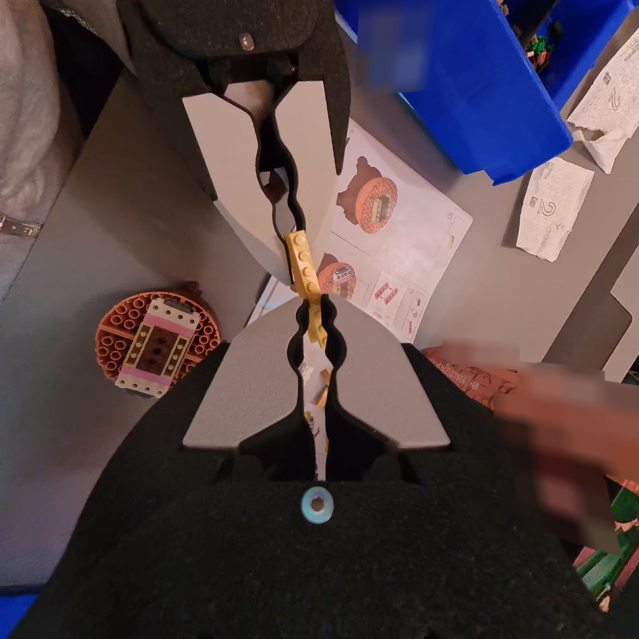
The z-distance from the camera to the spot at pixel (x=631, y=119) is 33.2cm.
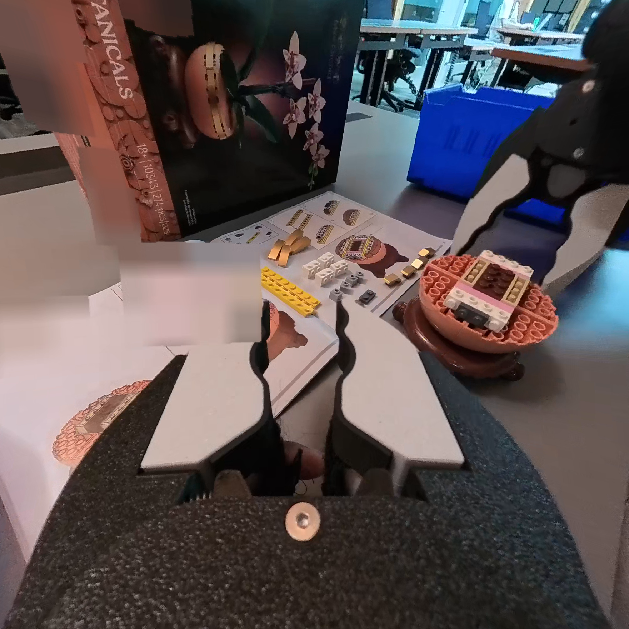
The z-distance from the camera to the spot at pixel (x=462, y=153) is 37.0cm.
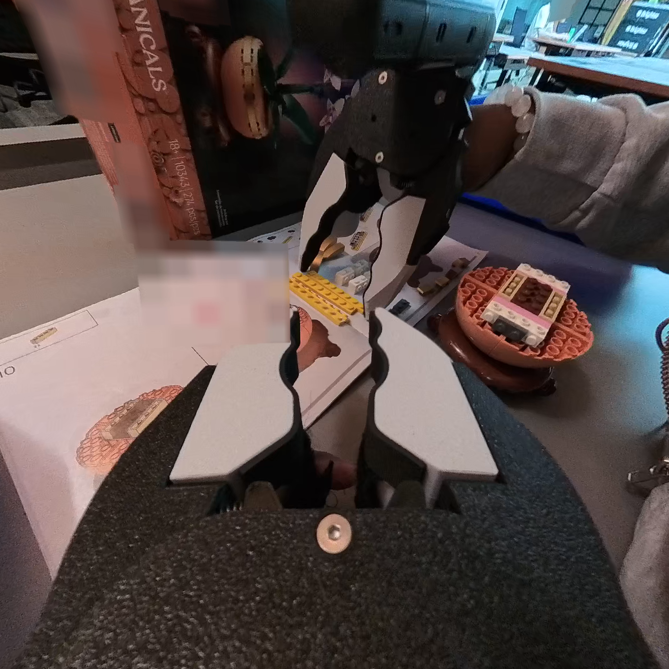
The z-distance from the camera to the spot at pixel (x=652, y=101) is 116.0cm.
